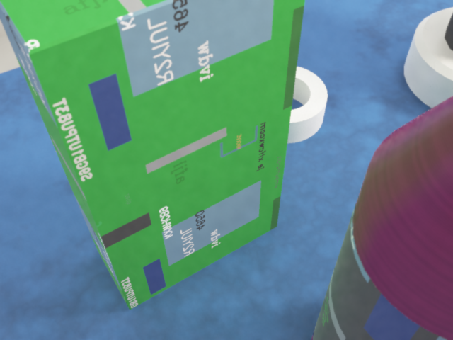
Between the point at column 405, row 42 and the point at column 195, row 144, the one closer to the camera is the point at column 195, row 144.
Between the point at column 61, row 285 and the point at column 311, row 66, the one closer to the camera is the point at column 61, row 285.
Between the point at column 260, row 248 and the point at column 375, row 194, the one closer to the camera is the point at column 375, row 194.
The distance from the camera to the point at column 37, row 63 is 13 cm.
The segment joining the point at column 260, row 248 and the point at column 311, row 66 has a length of 15 cm.
